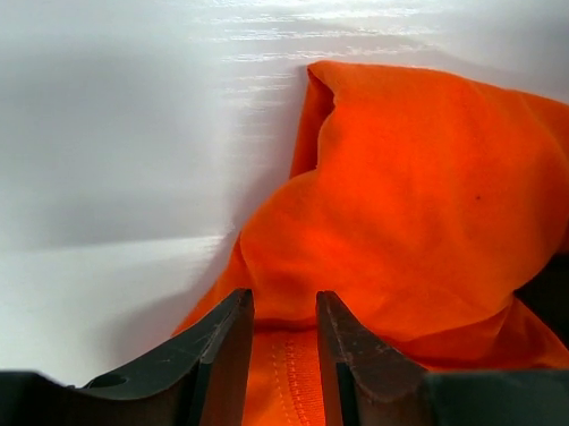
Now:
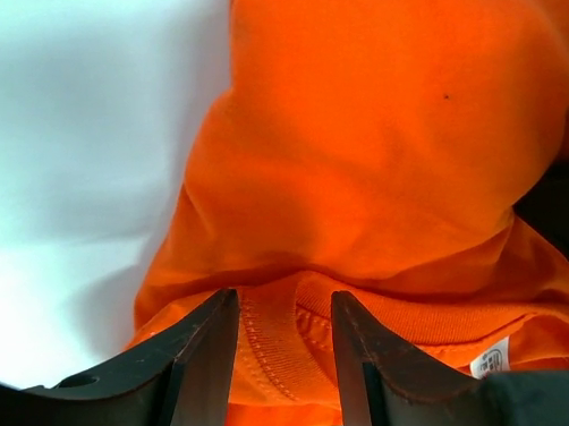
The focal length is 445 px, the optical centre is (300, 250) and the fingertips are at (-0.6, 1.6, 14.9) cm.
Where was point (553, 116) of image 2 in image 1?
[558, 220]
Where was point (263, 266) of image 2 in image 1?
[299, 320]
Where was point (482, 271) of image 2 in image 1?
[484, 342]
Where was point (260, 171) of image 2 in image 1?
[317, 238]
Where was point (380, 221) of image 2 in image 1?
[405, 293]
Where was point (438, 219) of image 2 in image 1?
[454, 295]
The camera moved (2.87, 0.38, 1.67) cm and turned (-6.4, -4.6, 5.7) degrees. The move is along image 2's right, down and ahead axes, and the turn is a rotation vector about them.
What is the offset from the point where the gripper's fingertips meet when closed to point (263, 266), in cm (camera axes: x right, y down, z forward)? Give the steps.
Match in image 1: (299, 320)
Lens distortion: small
Without the rotation = (299, 320) rotated by (6.4, 4.6, -5.7) degrees = (339, 268)
Disparity in x = 339 - 263 = 76 px
Pixels from centre = 339 - 300 = 39 px
Depth = (focal length * move right - pixels from centre * move ahead) / disparity = (445 * 2.87 - 39 * 1.67) / 76 = (1277.15 - 65.13) / 76 = 1212.02 / 76 = 15.9 cm
Right of the camera = (x - centre x) * depth / focal length = (263 - 300) * 15.9 / 445 = -1.3 cm
Down from the camera = (y - centre y) * depth / focal length = (266 - 250) * 15.9 / 445 = 0.6 cm
From the fingertips = (right, down, depth) - fingertips = (-1.3, 0.6, 15.9) - (-0.6, 1.6, 14.9) = (-0.7, -1.0, 1.0) cm
Is that point where the fingertips would close? maybe
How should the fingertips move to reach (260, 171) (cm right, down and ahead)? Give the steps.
Match in image 1: (317, 238)
Lens distortion: small
Without the rotation = (317, 238) rotated by (6.4, 4.6, -5.7) degrees = (349, 184)
Disparity in x = 349 - 260 = 89 px
Pixels from centre = 349 - 300 = 49 px
Depth = (focal length * move right - pixels from centre * move ahead) / disparity = (445 * 2.87 - 49 * 1.67) / 89 = (1277.15 - 81.83) / 89 = 1195.32 / 89 = 13.4 cm
Right of the camera = (x - centre x) * depth / focal length = (260 - 300) * 13.4 / 445 = -1.2 cm
Down from the camera = (y - centre y) * depth / focal length = (171 - 250) * 13.4 / 445 = -2.4 cm
From the fingertips = (right, down, depth) - fingertips = (-1.2, -2.4, 13.4) - (-0.6, 1.6, 14.9) = (-0.6, -4.0, -1.5) cm
Is that point where the fingertips would close? no
